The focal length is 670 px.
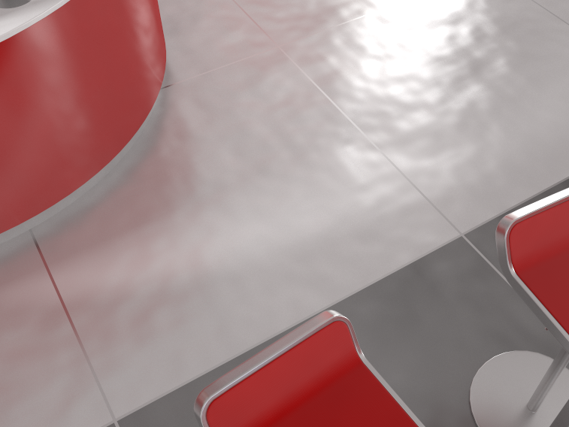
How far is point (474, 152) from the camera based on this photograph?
303 centimetres

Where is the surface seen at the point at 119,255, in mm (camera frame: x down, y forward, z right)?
(166, 2686, -655)

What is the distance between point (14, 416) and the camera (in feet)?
7.44

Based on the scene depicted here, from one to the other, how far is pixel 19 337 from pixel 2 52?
101cm

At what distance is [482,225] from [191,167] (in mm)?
1292

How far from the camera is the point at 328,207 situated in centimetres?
283

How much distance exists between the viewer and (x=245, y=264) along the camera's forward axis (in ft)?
8.67

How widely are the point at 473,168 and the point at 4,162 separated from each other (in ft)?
6.34

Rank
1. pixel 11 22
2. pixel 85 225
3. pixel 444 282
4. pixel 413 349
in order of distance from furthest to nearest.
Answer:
pixel 85 225
pixel 444 282
pixel 413 349
pixel 11 22

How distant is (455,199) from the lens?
2845 mm

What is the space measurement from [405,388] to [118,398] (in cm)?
98

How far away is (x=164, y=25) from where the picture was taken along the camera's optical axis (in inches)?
145

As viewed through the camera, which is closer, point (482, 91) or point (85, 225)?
point (85, 225)

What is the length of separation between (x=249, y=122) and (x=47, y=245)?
41.9 inches

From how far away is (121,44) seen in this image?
269cm

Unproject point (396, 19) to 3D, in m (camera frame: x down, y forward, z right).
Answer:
(-1.10, 3.71, 0.63)

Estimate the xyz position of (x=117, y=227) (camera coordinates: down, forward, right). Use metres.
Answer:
(0.06, 2.78, -0.69)

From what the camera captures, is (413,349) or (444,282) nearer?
(413,349)

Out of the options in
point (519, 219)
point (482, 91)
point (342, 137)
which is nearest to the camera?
point (519, 219)

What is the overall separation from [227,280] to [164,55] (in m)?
1.30

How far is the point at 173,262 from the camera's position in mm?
2658

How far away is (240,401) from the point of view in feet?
4.67

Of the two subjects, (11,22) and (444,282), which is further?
(444,282)
